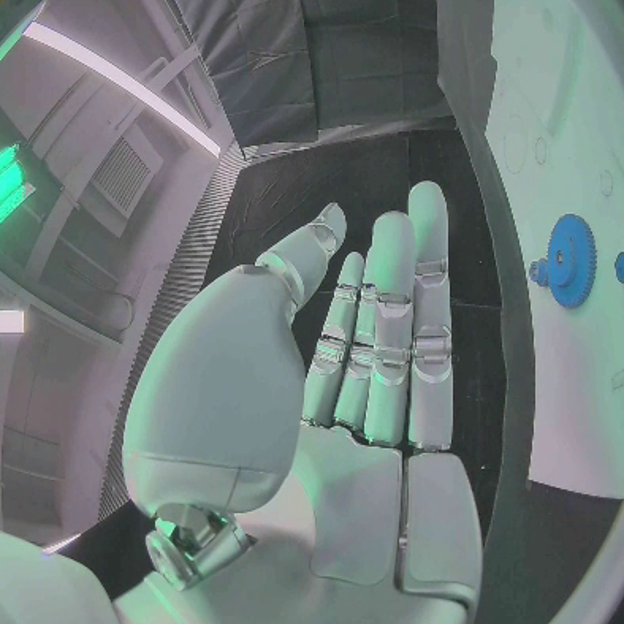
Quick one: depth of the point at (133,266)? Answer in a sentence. Measured from the camera, the point at (133,266) is 117.6 cm away.
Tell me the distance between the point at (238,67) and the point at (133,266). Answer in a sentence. The actual distance between the point at (238,67) and the point at (133,266) is close to 123.8 cm.
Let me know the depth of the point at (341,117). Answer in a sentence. The point at (341,117) lies at roughly 98.1 cm from the camera.
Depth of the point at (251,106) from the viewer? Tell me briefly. The point at (251,106) sits 96.2 cm from the camera.
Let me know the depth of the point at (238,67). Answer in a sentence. Measured from the camera, the point at (238,67) is 77.8 cm away.
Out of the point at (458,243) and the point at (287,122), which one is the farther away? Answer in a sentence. As for the point at (458,243) and the point at (287,122), the farther away is the point at (287,122).
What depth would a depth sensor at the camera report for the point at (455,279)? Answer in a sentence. In camera coordinates, the point at (455,279) has a depth of 65.0 cm.
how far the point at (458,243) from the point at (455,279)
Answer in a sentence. The straight-line distance between the point at (458,243) and the point at (455,279) is 12.3 cm.
